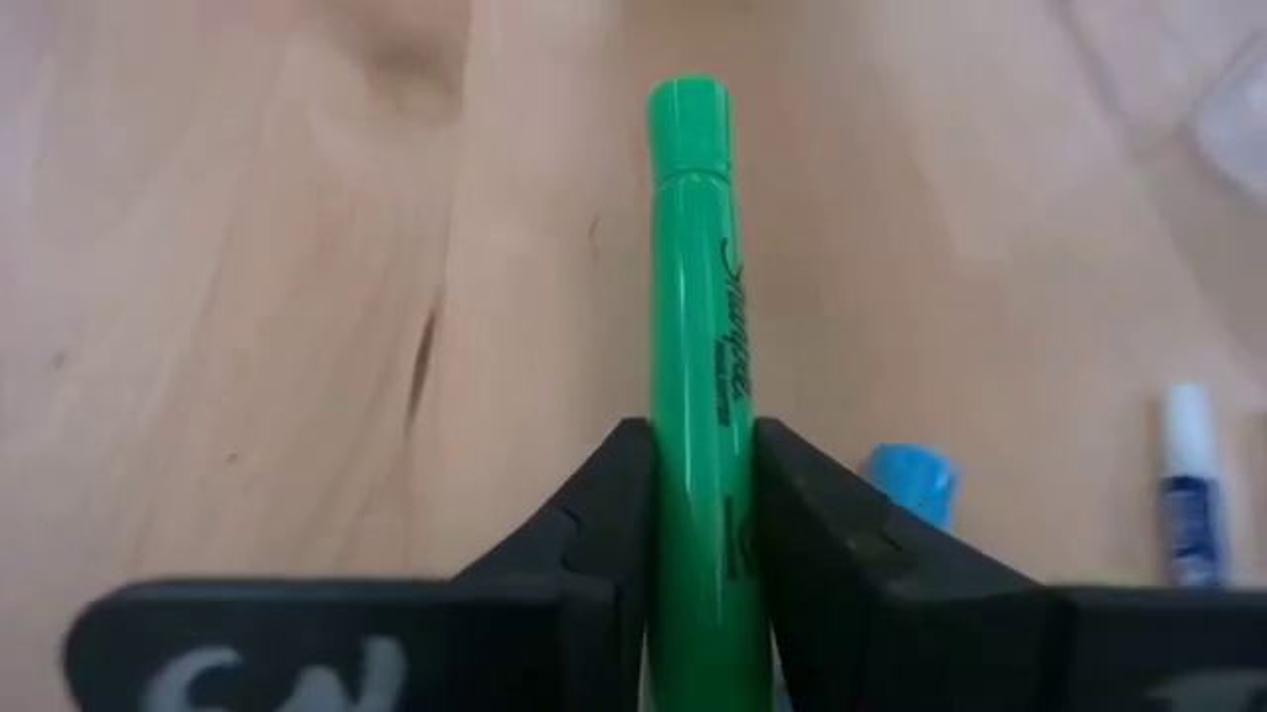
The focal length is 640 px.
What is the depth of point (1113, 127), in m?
0.252
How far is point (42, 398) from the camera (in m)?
0.114
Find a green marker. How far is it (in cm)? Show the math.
Pixel: (697, 339)
Opposite edges: (650, 396), (749, 392)
Size in pixels = √((749 − 650)² + (396 − 392)²) = 99 px
True size ≈ 1.5 cm
Depth = focal length × true size / size in pixels = 640 × 1.5 / 99 = 9.7 cm
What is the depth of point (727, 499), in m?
0.090
